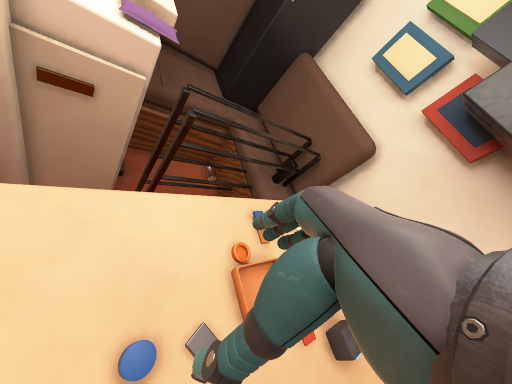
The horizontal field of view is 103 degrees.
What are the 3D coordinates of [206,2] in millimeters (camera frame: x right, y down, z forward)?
(-294, -1126, 1209)

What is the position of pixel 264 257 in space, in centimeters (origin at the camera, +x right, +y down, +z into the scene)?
(2.4, 18.8, 58.4)

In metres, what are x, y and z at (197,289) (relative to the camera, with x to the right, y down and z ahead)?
(-0.122, 0.204, 0.425)

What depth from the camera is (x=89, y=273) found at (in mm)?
334

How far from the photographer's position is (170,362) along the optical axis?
0.338 meters

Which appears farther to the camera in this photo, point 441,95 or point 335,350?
point 441,95

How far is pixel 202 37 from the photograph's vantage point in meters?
1.357

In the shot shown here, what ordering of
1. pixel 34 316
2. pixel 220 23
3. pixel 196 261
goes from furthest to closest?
1. pixel 220 23
2. pixel 196 261
3. pixel 34 316

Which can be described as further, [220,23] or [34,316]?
[220,23]

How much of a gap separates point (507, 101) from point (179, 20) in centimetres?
159.3

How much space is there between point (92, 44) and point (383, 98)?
4.170 feet

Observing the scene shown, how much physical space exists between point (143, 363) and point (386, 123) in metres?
1.325

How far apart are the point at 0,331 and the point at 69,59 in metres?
0.625

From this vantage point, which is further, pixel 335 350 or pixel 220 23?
pixel 220 23

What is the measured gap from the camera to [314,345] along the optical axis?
1.743 ft

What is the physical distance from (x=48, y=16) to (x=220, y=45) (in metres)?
1.160

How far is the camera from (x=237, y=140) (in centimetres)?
100.9

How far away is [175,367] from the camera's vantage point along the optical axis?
33.9cm

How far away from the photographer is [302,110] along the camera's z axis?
1318 mm

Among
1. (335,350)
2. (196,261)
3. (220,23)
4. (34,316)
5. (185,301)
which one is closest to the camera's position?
(34,316)

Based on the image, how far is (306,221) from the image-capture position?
0.347 feet

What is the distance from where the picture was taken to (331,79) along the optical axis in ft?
4.415

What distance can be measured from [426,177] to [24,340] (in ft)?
4.330
